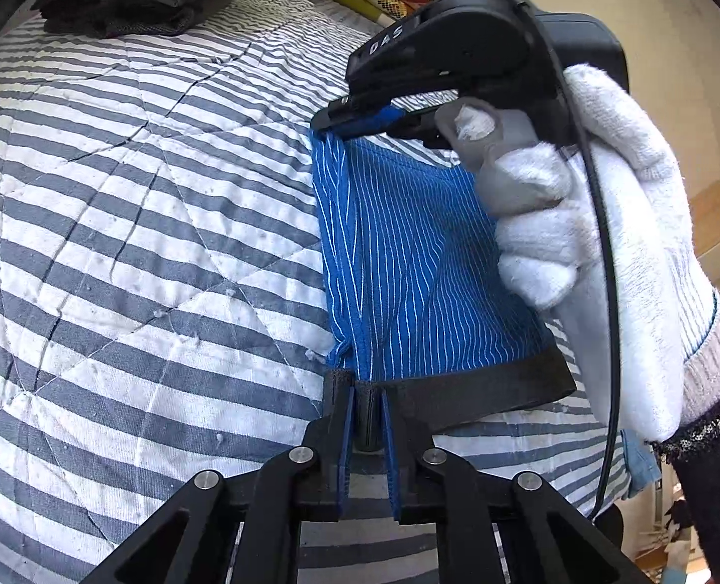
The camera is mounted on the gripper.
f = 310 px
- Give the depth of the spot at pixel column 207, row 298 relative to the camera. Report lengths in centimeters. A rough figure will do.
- 12 centimeters or so.
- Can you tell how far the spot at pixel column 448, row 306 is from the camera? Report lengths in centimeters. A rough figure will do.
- It's about 19 centimeters away.
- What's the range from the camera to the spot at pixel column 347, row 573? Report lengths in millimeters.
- Around 90 millimeters.
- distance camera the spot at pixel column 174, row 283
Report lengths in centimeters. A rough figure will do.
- It's 12 centimeters away.
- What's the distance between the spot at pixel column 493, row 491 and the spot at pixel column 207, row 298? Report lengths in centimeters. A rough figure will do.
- approx 12 centimeters
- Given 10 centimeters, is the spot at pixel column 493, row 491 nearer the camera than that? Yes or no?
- Yes.
